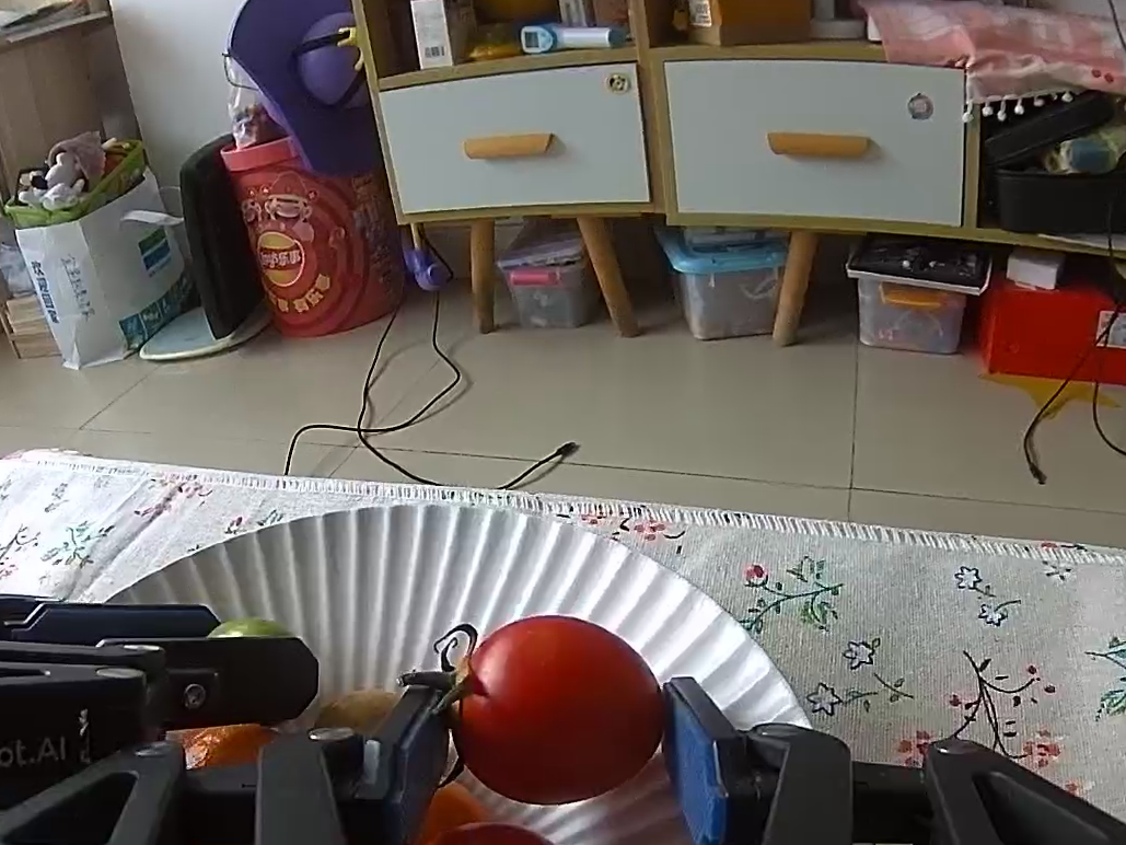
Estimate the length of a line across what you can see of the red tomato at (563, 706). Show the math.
Real span ≈ 3.1 cm
Opposite edges: (543, 804), (582, 621)
Span in the image = √((582 - 543)² + (804 - 621)²) = 187 px
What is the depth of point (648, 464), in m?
0.887
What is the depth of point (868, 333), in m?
1.005
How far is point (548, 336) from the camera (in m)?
1.153
